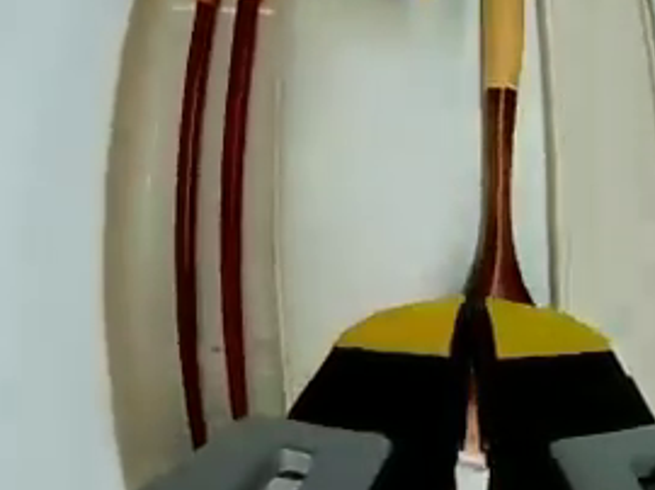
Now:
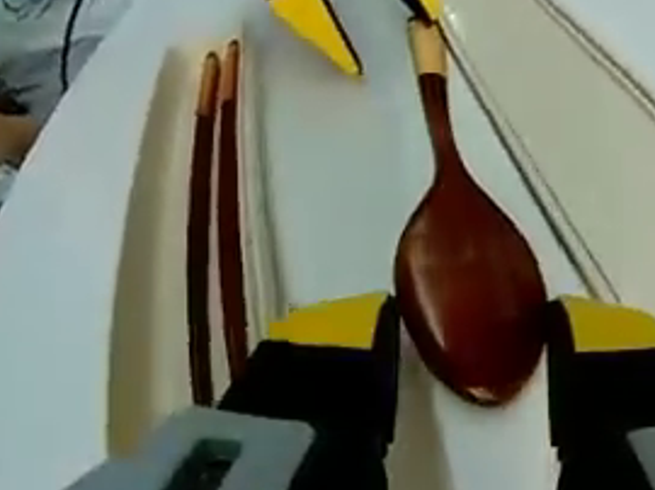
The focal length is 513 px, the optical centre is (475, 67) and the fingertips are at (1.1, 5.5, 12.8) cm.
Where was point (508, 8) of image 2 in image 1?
[611, 17]
